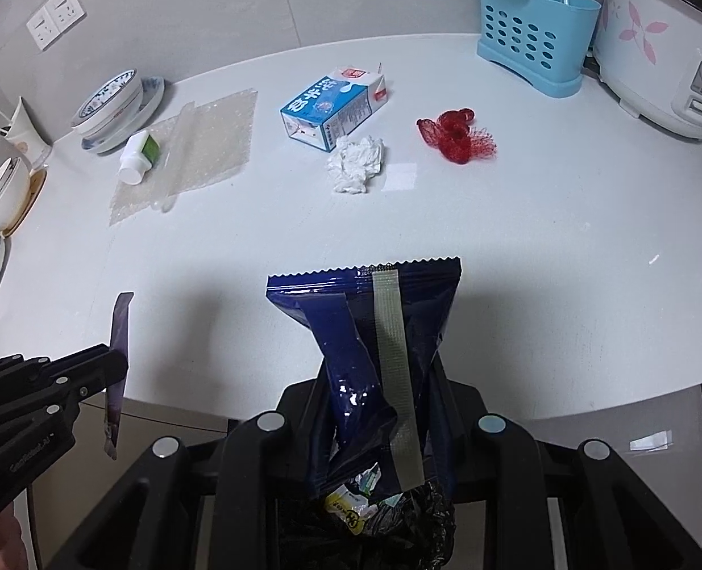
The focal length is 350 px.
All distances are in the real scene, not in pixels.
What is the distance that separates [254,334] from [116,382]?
127mm

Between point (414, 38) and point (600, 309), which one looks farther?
point (414, 38)

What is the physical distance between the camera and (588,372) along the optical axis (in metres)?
0.209

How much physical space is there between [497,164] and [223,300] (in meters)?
0.284

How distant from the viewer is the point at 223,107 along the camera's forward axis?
1.385 ft

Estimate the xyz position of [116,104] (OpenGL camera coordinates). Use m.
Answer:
(-0.383, 0.279, -0.411)

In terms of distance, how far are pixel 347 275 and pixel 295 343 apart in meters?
0.164

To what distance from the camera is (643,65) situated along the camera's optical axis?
23.3cm

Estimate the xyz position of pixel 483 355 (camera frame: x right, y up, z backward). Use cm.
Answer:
(9.3, -5.1, -23.3)

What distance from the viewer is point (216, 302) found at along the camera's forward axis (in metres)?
0.296

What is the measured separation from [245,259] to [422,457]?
0.838ft

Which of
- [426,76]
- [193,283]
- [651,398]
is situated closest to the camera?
[651,398]

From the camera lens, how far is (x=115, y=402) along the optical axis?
0.164 meters

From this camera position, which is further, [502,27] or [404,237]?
[502,27]

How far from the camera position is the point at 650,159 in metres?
0.273

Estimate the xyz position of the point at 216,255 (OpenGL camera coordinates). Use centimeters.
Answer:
(-13.0, 2.7, -31.8)

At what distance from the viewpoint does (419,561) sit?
0.354 metres

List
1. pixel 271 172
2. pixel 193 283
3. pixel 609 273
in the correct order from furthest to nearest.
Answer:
pixel 271 172
pixel 193 283
pixel 609 273

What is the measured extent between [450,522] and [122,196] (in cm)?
60.1

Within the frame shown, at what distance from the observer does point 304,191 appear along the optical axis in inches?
13.00

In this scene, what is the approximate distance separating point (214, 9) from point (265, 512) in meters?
0.629

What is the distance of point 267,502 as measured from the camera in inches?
2.22

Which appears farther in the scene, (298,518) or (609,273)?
(298,518)
